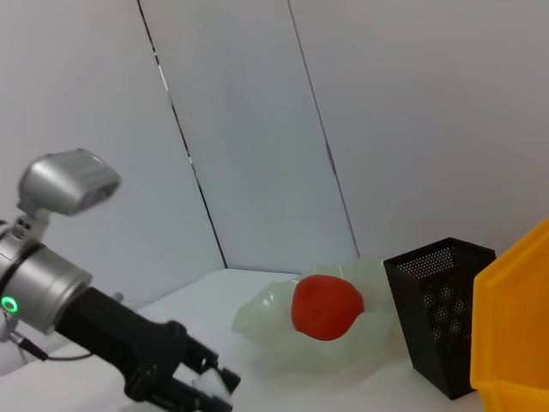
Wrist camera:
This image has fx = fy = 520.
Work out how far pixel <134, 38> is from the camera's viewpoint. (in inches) 38.3 in.
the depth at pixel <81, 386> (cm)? 69.2 cm.
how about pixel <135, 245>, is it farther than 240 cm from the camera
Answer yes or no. No.
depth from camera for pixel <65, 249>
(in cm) 90.4 cm.
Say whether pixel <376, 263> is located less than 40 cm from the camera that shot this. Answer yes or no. No.
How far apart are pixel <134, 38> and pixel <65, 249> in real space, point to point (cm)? 40.5 cm.
